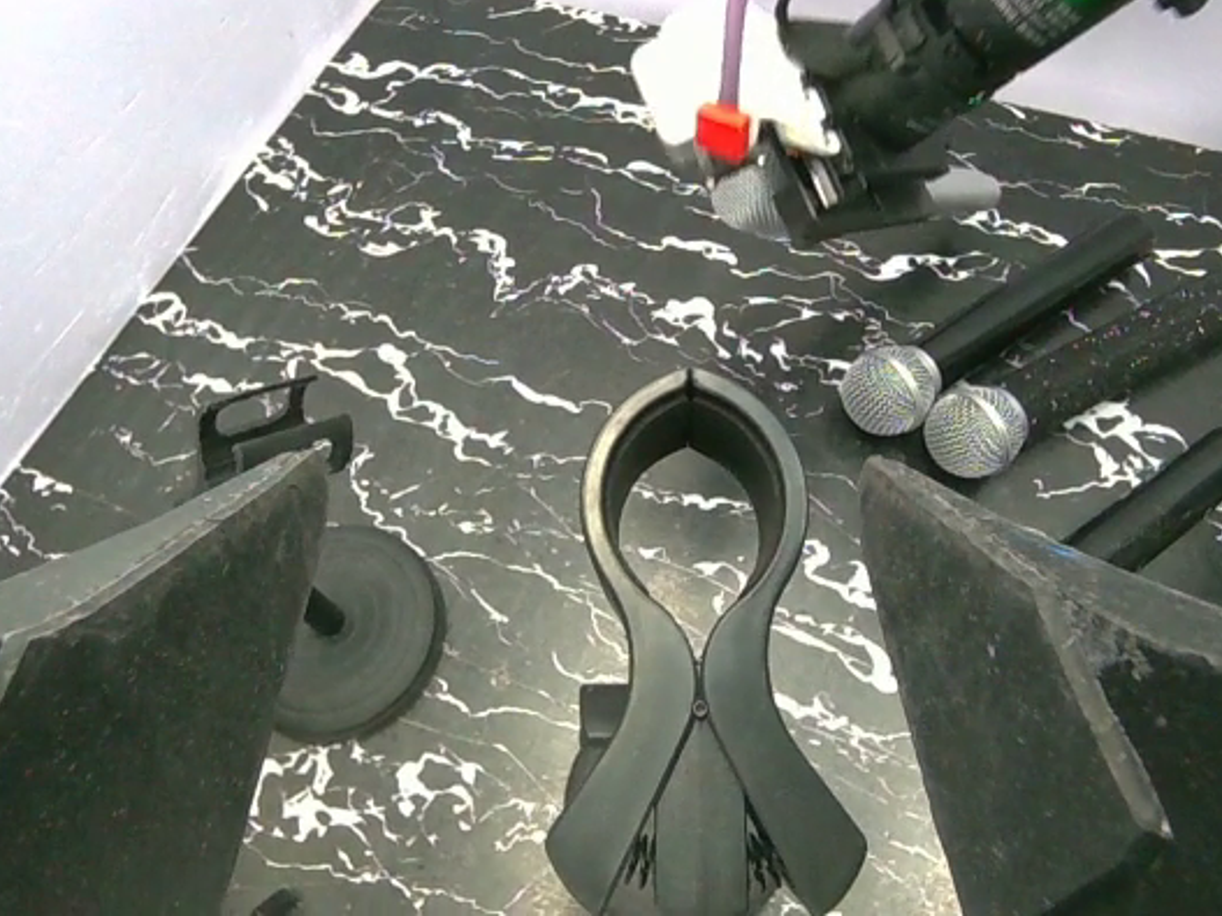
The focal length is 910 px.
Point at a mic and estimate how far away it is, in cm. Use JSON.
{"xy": [889, 388], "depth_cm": 50.3}
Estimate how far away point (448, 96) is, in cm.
70.8
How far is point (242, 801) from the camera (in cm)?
11.7
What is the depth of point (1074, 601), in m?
0.086
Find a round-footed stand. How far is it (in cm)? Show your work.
Position in the image: (369, 643)
Edge pixels: (342, 738), (397, 541)
Size in the image = sqrt((397 - 342)**2 + (738 - 541)**2) = 205 px
Actual size ~ 10.3 cm
Distance = focal length * actual size / size in the image = 910 * 10.3 / 205 = 45.7 cm
